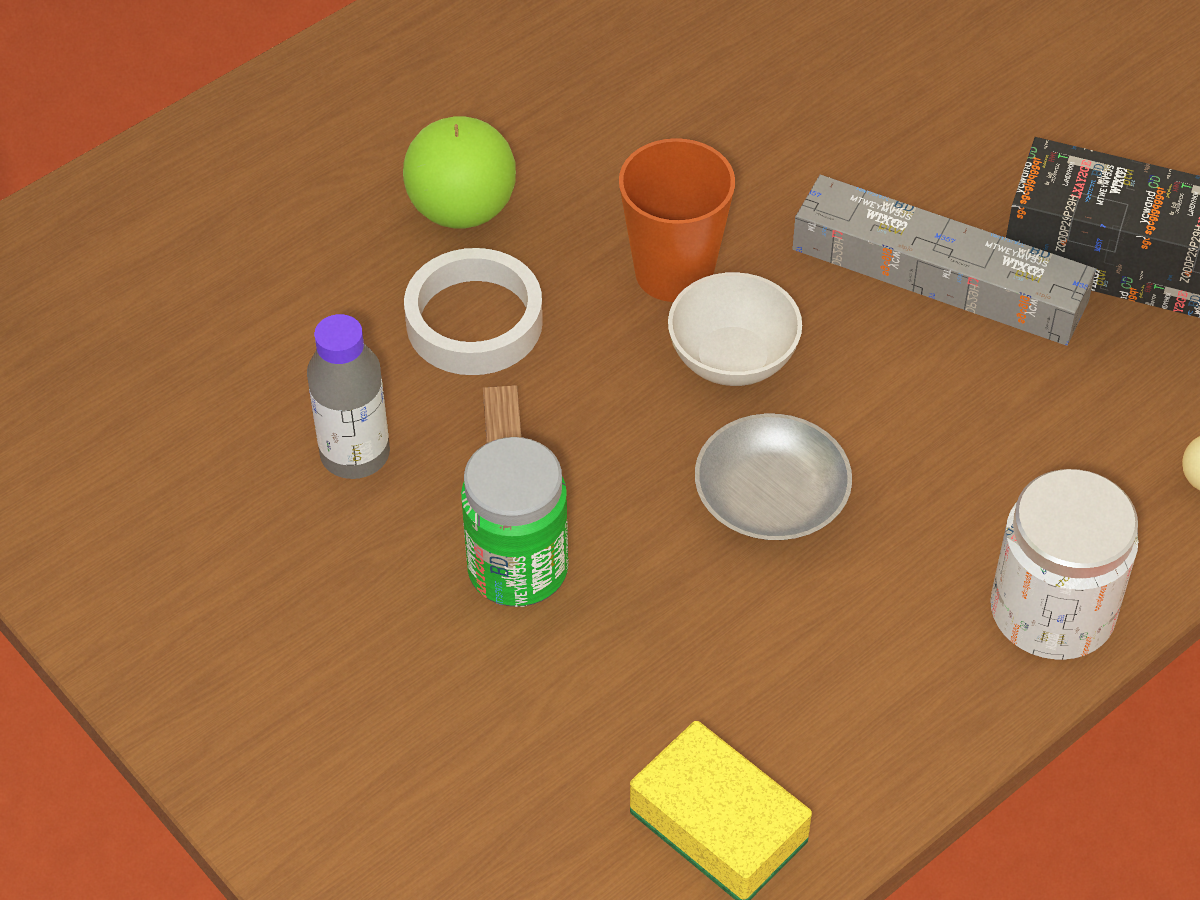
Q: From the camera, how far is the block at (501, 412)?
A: 5.4 ft
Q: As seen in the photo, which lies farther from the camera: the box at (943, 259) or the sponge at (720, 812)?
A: The box
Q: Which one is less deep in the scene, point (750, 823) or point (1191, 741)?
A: Point (750, 823)
